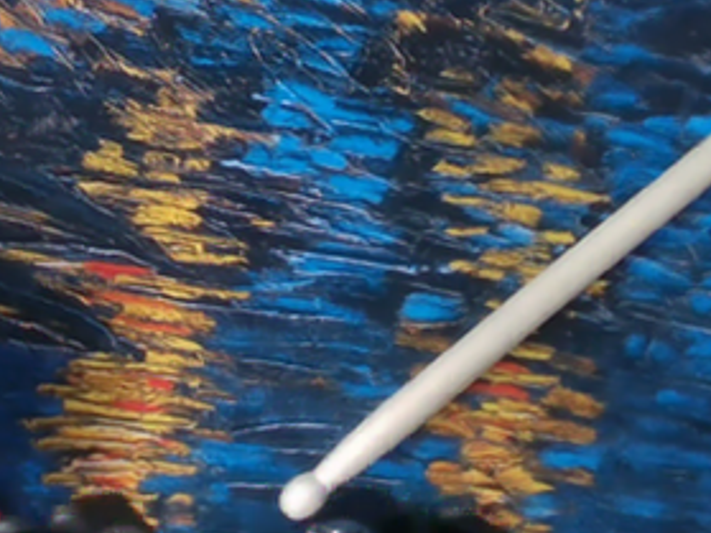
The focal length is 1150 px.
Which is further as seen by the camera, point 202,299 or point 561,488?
point 561,488

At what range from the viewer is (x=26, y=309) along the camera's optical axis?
409 millimetres

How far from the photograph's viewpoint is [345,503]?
436 millimetres

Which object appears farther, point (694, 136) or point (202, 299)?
point (694, 136)

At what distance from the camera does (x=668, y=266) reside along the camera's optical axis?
17.85 inches

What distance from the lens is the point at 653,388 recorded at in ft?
1.496

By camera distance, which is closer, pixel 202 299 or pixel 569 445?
pixel 202 299

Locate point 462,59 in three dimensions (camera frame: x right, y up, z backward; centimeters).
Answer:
(4.0, 7.8, -43.4)

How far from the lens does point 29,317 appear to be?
40.9 centimetres

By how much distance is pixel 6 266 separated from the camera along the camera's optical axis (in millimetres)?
406

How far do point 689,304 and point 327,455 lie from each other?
150 mm

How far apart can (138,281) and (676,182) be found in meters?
0.205

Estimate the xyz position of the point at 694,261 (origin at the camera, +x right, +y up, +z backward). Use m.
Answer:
(0.129, 0.003, -0.455)

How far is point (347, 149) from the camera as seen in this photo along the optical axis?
0.428 metres

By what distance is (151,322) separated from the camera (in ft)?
1.371

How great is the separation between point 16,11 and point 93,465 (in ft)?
0.546

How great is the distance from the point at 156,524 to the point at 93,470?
0.101 feet

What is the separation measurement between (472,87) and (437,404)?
0.118 metres

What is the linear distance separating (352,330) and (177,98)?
0.108 m

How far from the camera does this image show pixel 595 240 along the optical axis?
1.449 feet

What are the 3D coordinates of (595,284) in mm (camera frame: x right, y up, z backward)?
(90, -6, -449)
